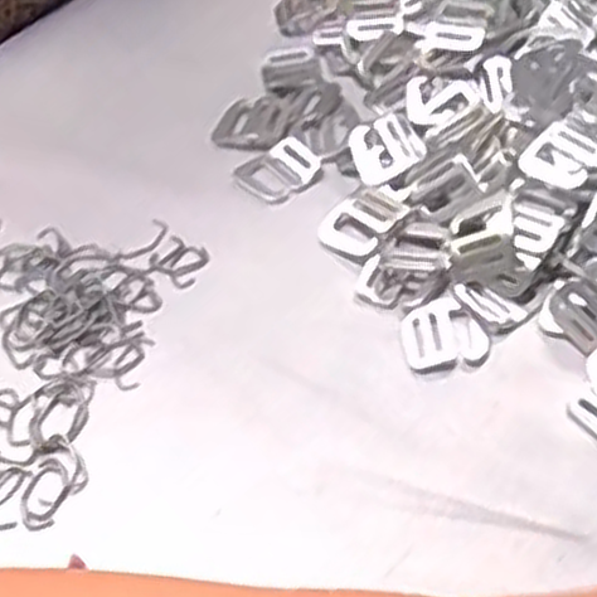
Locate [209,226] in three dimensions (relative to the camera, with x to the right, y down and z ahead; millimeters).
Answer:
(-52, -43, 594)

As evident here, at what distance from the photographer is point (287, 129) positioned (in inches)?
25.08

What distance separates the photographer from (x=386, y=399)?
0.501 meters

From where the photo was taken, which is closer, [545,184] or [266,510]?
[266,510]

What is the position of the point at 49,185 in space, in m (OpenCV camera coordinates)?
(-0.152, -0.069, 0.623)

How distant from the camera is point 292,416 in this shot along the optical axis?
49.9 cm

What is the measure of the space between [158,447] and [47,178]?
21.7 cm

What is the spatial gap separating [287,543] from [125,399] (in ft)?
0.393

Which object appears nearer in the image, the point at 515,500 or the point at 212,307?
the point at 515,500

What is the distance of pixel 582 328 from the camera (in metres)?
0.510

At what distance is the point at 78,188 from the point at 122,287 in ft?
0.292

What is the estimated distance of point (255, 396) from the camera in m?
0.508

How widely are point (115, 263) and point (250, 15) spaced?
0.781ft

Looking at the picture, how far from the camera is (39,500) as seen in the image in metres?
0.486

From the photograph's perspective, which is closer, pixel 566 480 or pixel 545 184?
pixel 566 480

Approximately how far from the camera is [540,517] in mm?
449

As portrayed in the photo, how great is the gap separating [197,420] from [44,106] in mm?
282

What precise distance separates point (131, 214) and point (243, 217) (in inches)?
2.62

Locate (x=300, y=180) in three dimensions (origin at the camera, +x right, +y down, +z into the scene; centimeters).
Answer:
(0.1, -7.3, 61.1)

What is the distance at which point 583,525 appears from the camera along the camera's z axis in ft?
1.455

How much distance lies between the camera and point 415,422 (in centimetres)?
49.0
